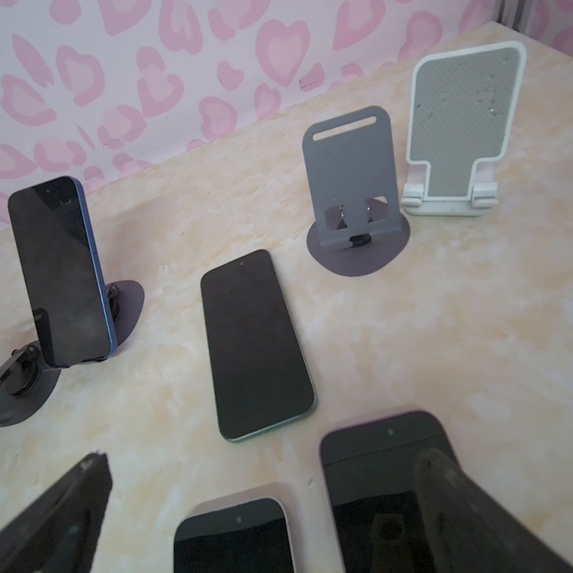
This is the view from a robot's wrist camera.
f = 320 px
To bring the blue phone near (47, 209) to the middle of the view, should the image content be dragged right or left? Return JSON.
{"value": "right"}

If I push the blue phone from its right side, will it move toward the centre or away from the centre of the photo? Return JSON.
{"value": "away from the centre"}

